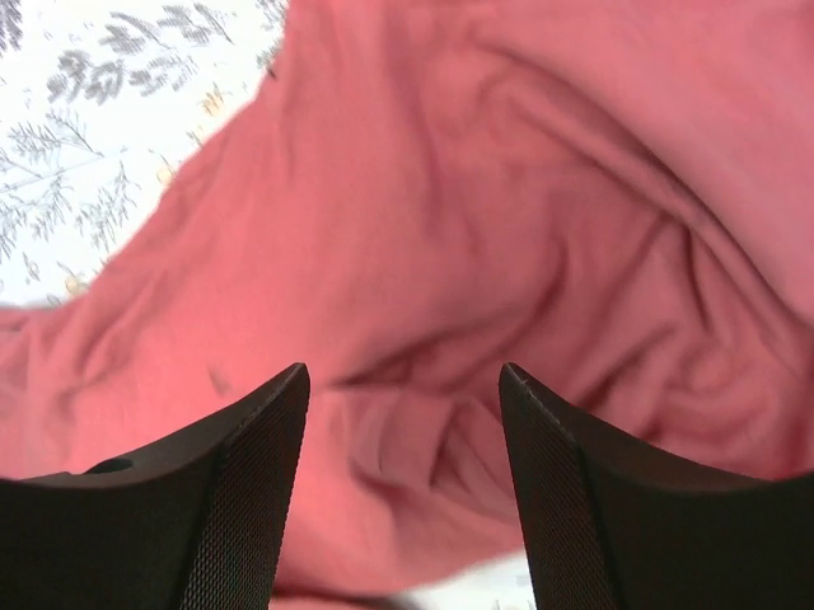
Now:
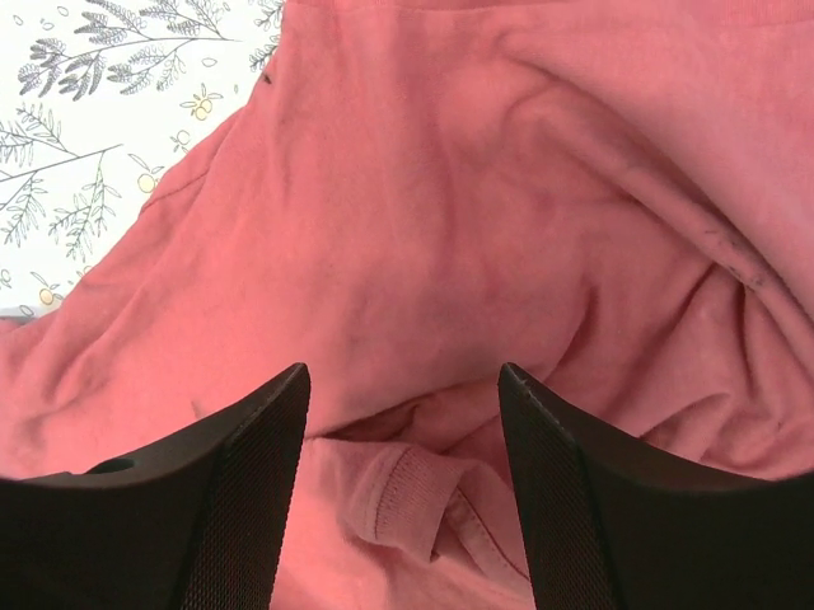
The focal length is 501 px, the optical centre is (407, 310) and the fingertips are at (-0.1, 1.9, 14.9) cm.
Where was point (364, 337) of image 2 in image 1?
[363, 299]
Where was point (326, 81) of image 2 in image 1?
[324, 74]
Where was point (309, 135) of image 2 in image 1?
[310, 122]
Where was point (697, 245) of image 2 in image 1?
[651, 199]
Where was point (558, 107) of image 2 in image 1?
[527, 86]
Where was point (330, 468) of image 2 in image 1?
[337, 415]
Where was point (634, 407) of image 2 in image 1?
[601, 343]
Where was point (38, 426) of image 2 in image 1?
[69, 401]
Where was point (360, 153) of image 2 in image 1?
[355, 135]
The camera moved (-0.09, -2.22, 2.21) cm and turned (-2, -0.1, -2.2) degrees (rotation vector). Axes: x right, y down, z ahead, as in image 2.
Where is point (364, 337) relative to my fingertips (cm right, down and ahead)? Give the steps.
Same point in image 1: (363, 299)
Lens distortion: small
Without the rotation = (363, 299) rotated by (2, 0.1, 2.2) degrees = (365, 280)
Parallax in y = 280 - 337 = -57 px
Pixels from centre = 280 - 310 = -30 px
Depth = (focal length * move down - pixels from centre * move ahead) / parallax = (501 * (-2.22) - (-30) * 2.21) / (-57) = (-1112.22 - (-66.3)) / (-57) = -1045.92 / (-57) = 18.3 cm
Right of the camera = (x - centre x) * depth / focal length = (364 - 407) * 18.3 / 501 = -1.6 cm
Down from the camera = (y - centre y) * depth / focal length = (337 - 310) * 18.3 / 501 = 1.0 cm
From the fingertips = (right, down, depth) - fingertips = (-1.6, 1.0, 18.3) - (-0.1, 1.9, 14.9) = (-1.5, -0.9, 3.4) cm
If I closed now, would that point be between the fingertips? no
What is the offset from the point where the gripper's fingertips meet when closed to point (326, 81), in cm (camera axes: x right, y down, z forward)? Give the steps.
Same point in image 1: (324, 74)
Lens distortion: small
Without the rotation = (324, 74) rotated by (2, 0.1, 2.2) degrees = (333, 49)
Parallax in y = 49 - 81 = -32 px
Pixels from centre = 49 - 310 = -261 px
Depth = (focal length * move down - pixels from centre * move ahead) / parallax = (501 * (-2.22) - (-261) * 2.21) / (-32) = (-1112.22 - (-576.81)) / (-32) = -535.41 / (-32) = 16.7 cm
Right of the camera = (x - centre x) * depth / focal length = (326 - 407) * 16.7 / 501 = -2.7 cm
Down from the camera = (y - centre y) * depth / focal length = (81 - 310) * 16.7 / 501 = -7.6 cm
From the fingertips = (right, down, depth) - fingertips = (-2.7, -7.6, 16.7) - (-0.1, 1.9, 14.9) = (-2.6, -9.5, 1.8) cm
If I closed now, would that point be between the fingertips? no
